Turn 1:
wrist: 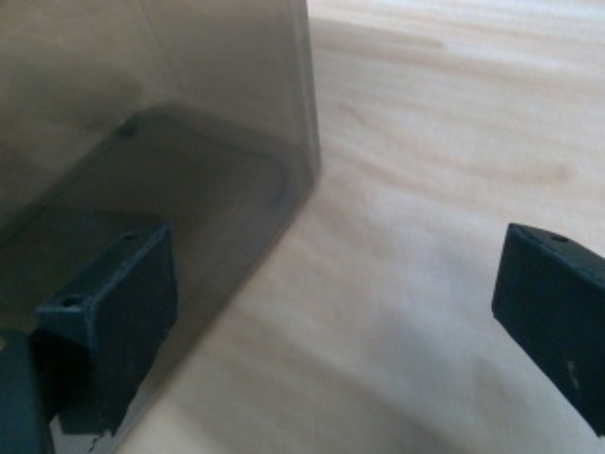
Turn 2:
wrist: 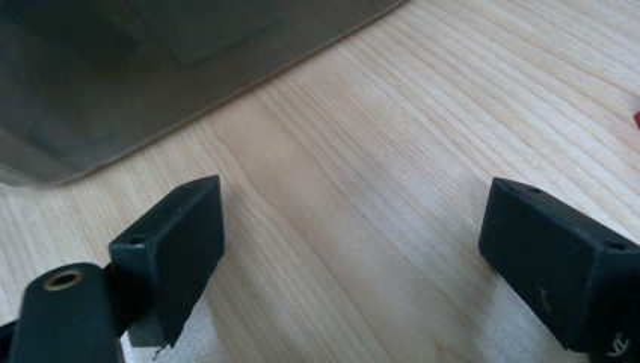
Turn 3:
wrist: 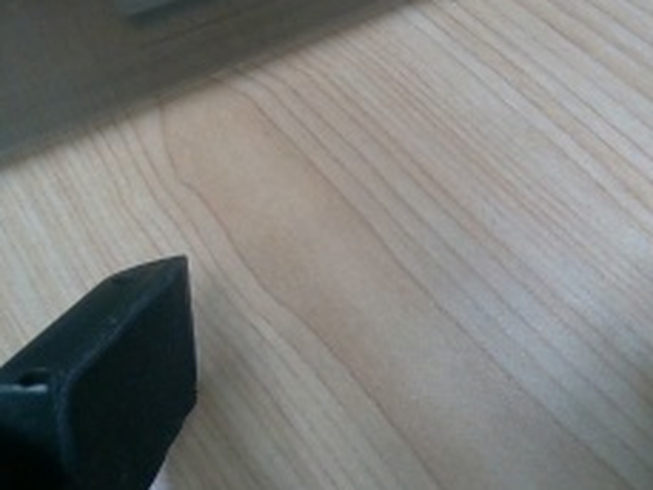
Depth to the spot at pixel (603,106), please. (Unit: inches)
about 4.9 inches

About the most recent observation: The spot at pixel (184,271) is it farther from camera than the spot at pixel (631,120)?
no

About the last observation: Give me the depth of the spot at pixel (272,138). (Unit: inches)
about 5.0 inches

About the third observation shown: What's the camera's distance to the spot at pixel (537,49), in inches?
about 5.3 inches

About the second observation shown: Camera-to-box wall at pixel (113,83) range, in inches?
about 3.3 inches

